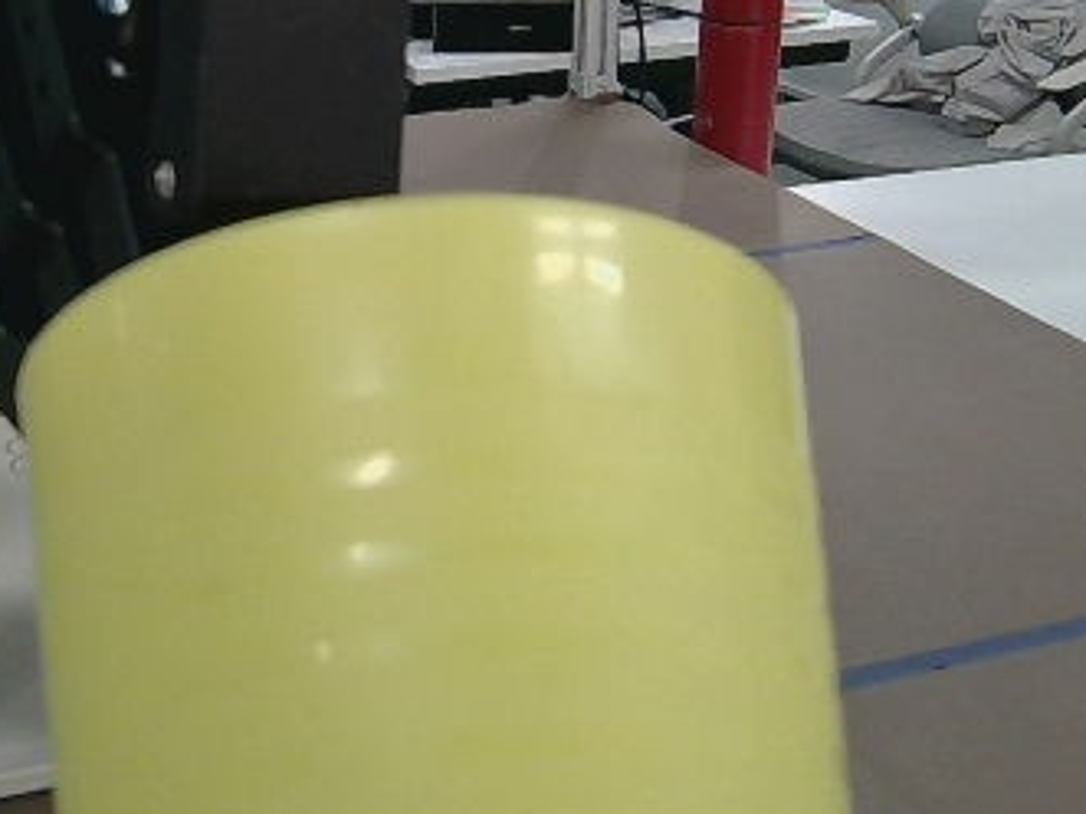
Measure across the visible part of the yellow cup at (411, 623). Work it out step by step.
Physical size ≈ 6.8 cm
Opposite edges: (47, 656), (822, 587)
Size in pixels = √((822 - 47)² + (656 - 587)²) = 778 px
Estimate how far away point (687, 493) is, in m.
0.123
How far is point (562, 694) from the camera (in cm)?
11.6
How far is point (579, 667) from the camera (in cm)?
11.6
